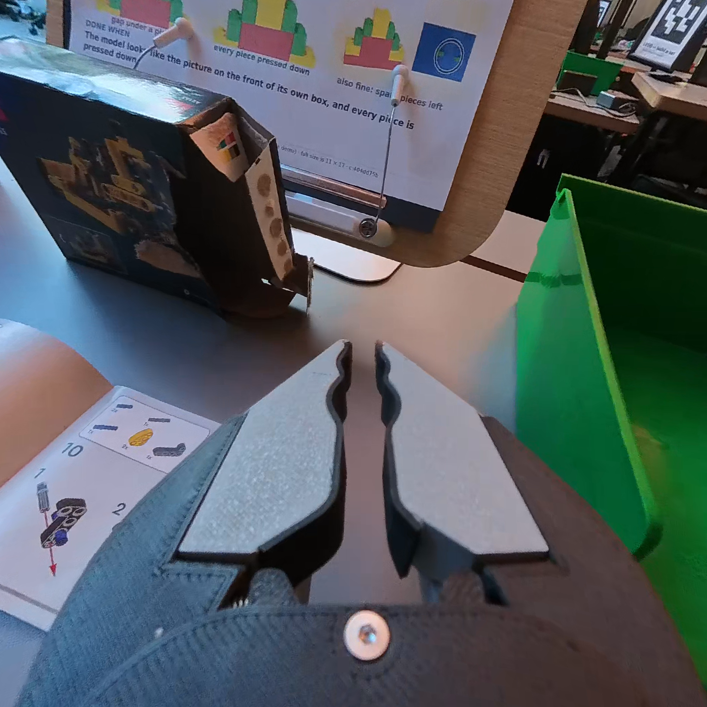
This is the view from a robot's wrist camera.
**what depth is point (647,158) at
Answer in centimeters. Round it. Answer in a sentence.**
Relative to the camera, point (647,158) sits at a depth of 152 cm.

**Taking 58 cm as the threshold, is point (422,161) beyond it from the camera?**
Nope

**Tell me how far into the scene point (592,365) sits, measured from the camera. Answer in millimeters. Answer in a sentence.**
In this image, the depth of point (592,365) is roughly 138 mm.

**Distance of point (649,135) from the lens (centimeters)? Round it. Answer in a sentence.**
Seen from the camera, point (649,135) lies at a depth of 125 cm.

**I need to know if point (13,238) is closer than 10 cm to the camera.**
Nope

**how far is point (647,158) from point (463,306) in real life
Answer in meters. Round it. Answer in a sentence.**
Point (463,306) and point (647,158) are 1.78 m apart.

